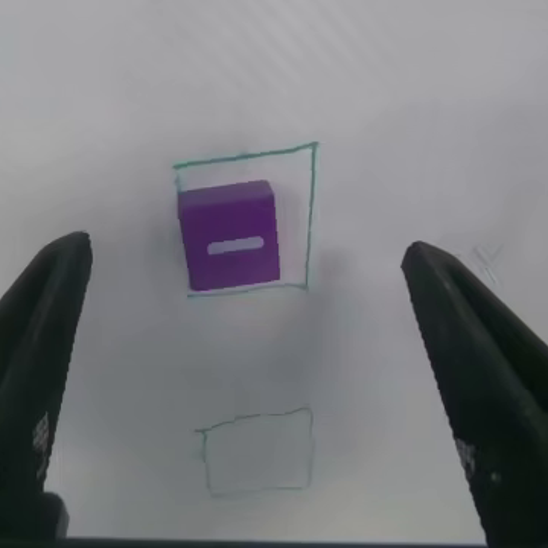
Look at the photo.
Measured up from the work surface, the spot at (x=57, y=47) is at 0.0 cm.
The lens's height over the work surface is 15.7 cm.
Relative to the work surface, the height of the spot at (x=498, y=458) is 9.7 cm.
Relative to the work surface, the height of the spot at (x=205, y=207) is 1.5 cm.
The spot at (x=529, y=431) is 10.1 cm above the work surface.
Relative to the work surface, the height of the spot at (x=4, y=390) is 9.0 cm.
